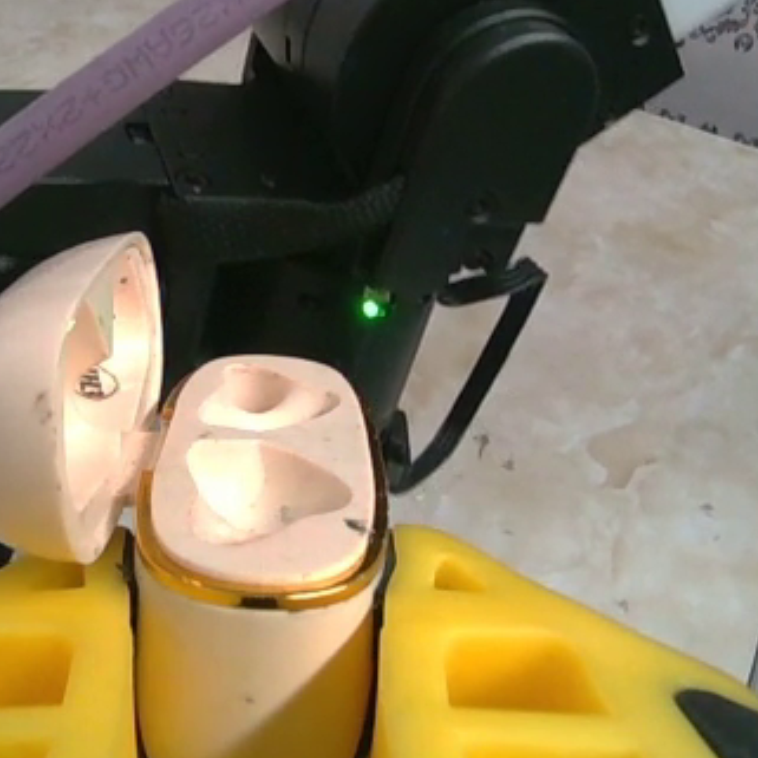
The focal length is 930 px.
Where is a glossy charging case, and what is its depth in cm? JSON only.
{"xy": [251, 478], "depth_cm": 9.0}
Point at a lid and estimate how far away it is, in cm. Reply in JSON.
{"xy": [53, 376], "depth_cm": 7.3}
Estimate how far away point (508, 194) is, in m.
0.166
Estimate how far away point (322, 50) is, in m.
0.162
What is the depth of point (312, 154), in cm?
19.0
